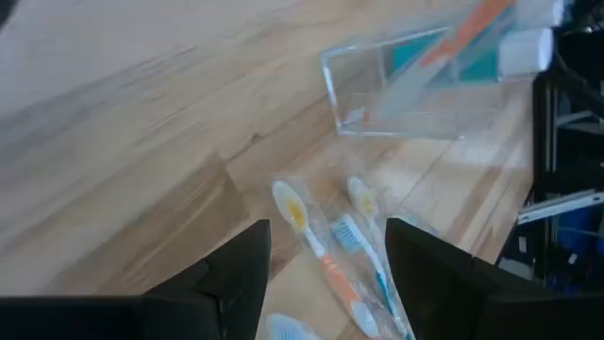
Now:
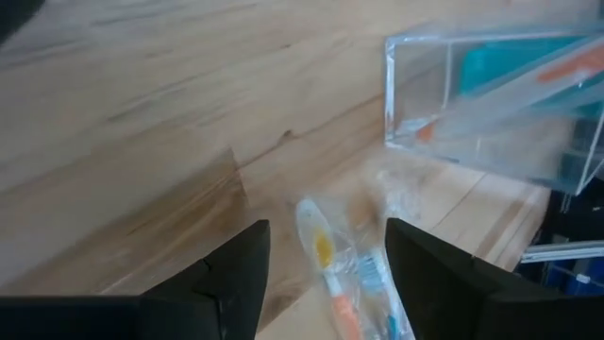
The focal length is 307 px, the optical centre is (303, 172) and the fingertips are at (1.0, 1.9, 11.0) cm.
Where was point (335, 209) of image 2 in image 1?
[306, 186]
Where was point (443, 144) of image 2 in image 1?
[388, 123]
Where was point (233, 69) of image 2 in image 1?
[209, 97]
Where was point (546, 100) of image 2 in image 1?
[437, 76]
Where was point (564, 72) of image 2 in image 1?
[434, 56]
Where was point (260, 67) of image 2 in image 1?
[228, 93]
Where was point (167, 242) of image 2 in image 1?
[179, 225]
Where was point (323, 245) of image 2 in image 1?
[296, 211]
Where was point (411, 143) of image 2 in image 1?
[359, 127]
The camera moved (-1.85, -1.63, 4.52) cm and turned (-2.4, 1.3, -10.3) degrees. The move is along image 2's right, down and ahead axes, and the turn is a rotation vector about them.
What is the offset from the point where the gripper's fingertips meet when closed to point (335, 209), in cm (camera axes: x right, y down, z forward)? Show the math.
Same point in image 1: (306, 186)
Lens distortion: small
With the camera's turn undone = (306, 186) rotated by (2.4, -1.3, 10.3) degrees = (298, 173)
Disparity in x = 298 − 335 = -37 px
Pixels from centre = 298 − 303 = -5 px
Depth = (focal length × move right − pixels from centre × move ahead) ÷ disparity = (307 × (-1.85) − (-5) × 4.52) ÷ (-37) = (-567.95 − (-22.6)) ÷ (-37) = -545.35 ÷ (-37) = 14.7 cm
Right of the camera = (x − centre x) × depth ÷ focal length = (335 − 303) × 14.7 ÷ 307 = 1.5 cm
Down from the camera = (y − centre y) × depth ÷ focal length = (209 − 172) × 14.7 ÷ 307 = 1.8 cm
Offset = (right, down, depth) − fingertips = (1.5, 1.8, 14.7) − (1.0, 1.9, 11.0) = (0.5, -0.1, 3.7) cm
Between the fingers? no
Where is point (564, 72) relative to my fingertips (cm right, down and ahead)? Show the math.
Same point in image 1: (434, 56)
Lens distortion: small
With the camera's turn undone = (434, 56) rotated by (2.4, -1.3, 10.3) degrees = (448, 67)
Disparity in x = 448 − 564 = -116 px
Pixels from centre = 448 − 303 = 145 px
Depth = (focal length × move right − pixels from centre × move ahead) ÷ disparity = (307 × (-1.85) − 145 × 4.52) ÷ (-116) = (-567.95 − 655.4) ÷ (-116) = -1223.35 ÷ (-116) = 10.5 cm
Right of the camera ≈ 9.1 cm
Down from the camera ≈ -3.5 cm
Offset = (right, down, depth) − fingertips = (9.1, -3.5, 10.5) − (1.0, 1.9, 11.0) = (8.1, -5.4, -0.5) cm
Between the fingers? no
